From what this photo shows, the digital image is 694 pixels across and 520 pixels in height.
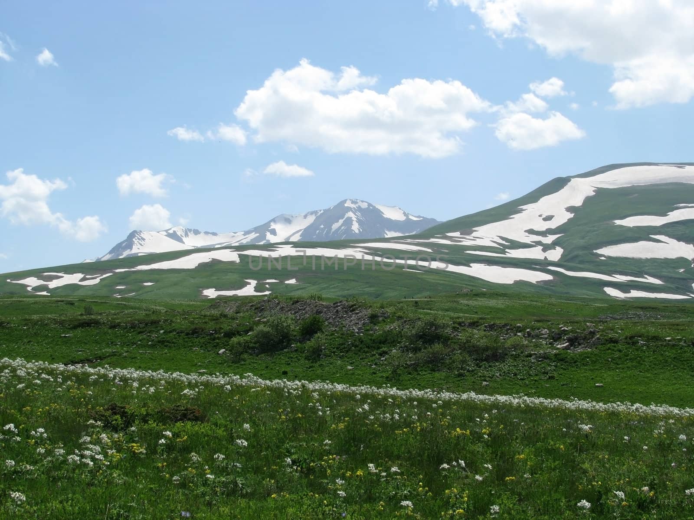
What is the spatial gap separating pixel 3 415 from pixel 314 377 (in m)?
24.7

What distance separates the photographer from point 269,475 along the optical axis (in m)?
9.86

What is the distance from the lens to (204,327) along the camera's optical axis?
45.8 metres

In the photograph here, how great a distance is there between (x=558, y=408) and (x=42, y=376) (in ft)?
64.1

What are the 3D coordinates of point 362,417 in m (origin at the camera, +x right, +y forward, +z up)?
(0.45, 14.57, -4.61)

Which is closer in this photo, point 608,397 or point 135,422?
point 135,422

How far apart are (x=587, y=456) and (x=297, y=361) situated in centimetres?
2857

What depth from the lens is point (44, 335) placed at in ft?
152

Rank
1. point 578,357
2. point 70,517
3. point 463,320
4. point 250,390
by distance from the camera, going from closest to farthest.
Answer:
point 70,517 → point 250,390 → point 578,357 → point 463,320

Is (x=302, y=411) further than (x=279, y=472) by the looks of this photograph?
Yes

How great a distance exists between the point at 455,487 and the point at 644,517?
10.7 feet

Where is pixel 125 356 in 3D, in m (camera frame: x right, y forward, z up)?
(-17.73, 39.75, -7.71)

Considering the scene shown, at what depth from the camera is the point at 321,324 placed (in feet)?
144

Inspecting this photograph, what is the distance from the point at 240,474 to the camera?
962cm

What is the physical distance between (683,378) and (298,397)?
2794 cm

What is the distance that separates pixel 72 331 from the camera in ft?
155

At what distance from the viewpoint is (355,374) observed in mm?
35281

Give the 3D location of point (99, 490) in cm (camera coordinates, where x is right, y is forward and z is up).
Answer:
(-393, 789, -366)

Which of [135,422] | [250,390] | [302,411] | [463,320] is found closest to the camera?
[135,422]

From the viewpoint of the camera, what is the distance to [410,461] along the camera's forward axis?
11305 mm

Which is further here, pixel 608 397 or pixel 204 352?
pixel 204 352

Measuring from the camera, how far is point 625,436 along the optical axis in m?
13.8

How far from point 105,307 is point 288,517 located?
80152 mm
